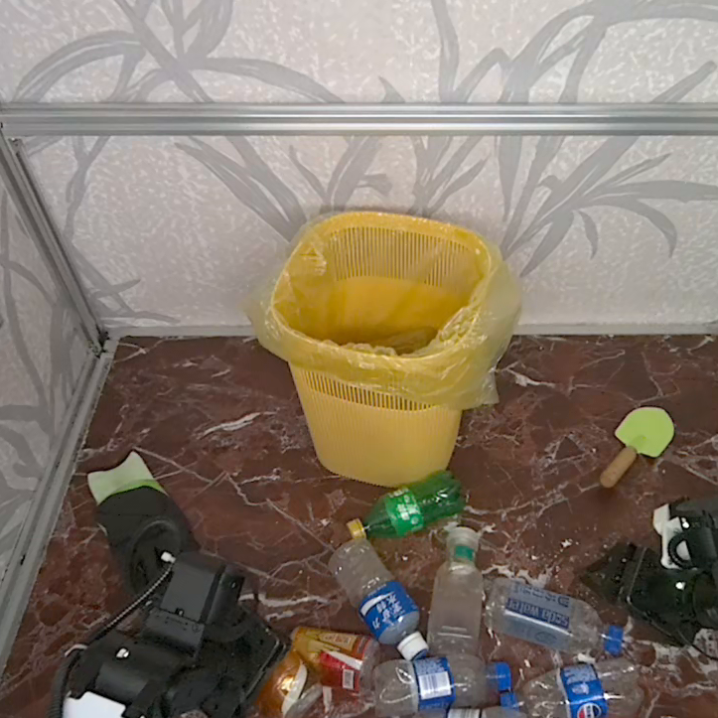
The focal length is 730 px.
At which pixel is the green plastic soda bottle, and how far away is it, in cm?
(440, 498), 97.3 cm
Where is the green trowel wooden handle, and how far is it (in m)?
(649, 430), 1.107 m
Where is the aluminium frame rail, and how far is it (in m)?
(15, 120), 0.961 m
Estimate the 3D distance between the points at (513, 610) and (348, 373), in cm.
34.2
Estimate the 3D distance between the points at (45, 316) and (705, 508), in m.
0.990
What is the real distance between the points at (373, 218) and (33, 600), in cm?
66.0
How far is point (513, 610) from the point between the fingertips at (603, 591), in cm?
10.7
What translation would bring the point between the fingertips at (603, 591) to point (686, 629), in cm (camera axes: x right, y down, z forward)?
4.6, 0.1, -13.6
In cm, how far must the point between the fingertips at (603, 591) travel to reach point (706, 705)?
17.9
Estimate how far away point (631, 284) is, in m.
1.228
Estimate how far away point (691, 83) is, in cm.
96.5
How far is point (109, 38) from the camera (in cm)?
90.5
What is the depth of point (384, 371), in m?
0.800
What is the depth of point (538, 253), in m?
1.179
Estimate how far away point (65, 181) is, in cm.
105.8
